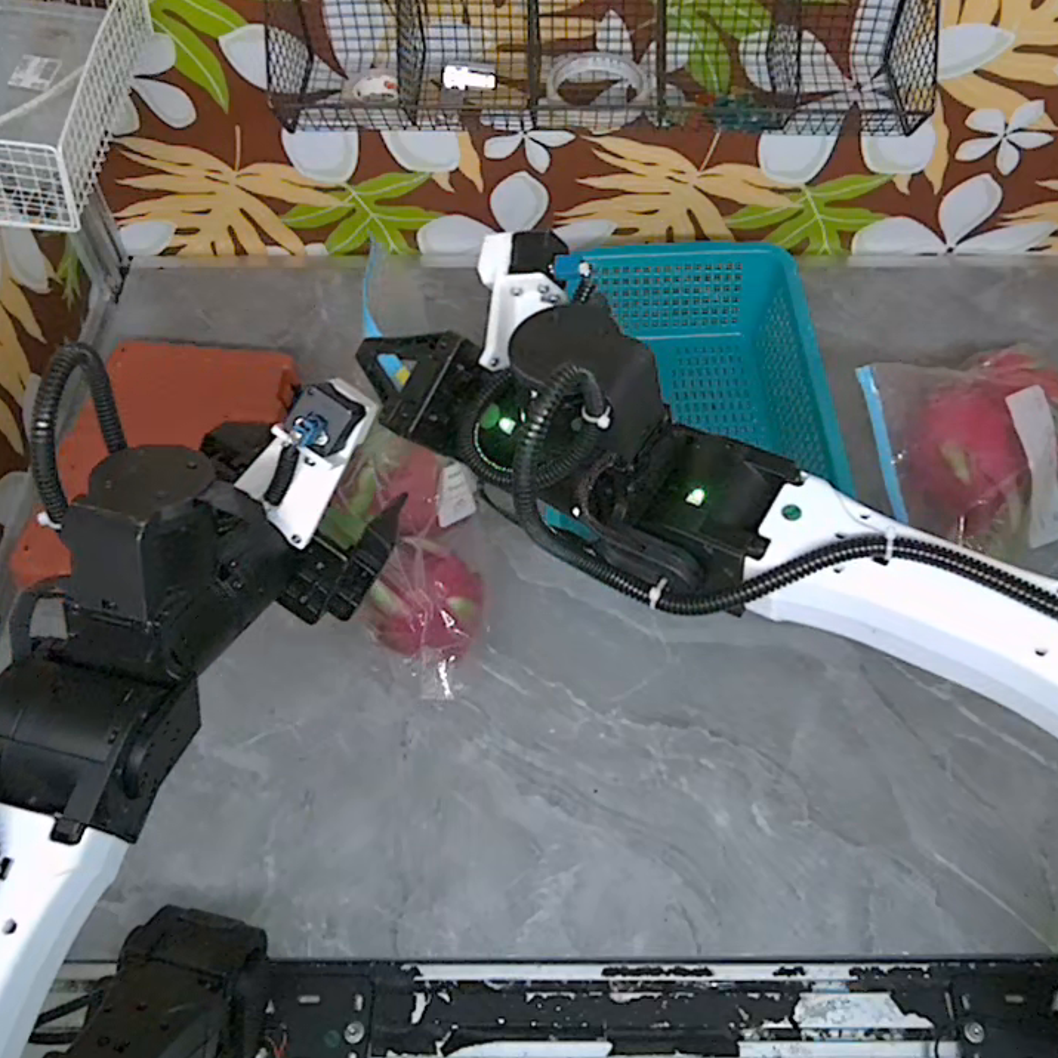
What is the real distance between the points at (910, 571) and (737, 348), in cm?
65.5
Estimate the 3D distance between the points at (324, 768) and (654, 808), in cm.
26.7
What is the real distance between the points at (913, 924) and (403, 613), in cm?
44.6
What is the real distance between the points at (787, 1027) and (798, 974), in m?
0.035
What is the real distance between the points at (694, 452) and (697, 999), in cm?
45.7
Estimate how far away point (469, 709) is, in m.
0.907
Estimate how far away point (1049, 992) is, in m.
0.772
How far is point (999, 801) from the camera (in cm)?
86.4
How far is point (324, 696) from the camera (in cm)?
92.1
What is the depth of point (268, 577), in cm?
59.5
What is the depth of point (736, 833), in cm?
84.6
